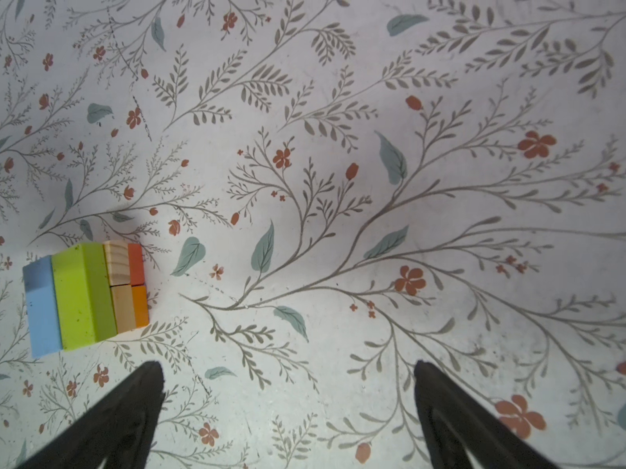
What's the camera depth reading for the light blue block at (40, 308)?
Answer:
16.1 centimetres.
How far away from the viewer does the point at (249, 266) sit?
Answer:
17.6 centimetres.
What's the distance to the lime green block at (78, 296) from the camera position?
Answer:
15.3 centimetres.
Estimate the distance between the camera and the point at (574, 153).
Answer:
14.1 centimetres.
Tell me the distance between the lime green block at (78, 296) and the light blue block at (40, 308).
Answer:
3.8 centimetres.
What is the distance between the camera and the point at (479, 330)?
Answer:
14.5 centimetres.
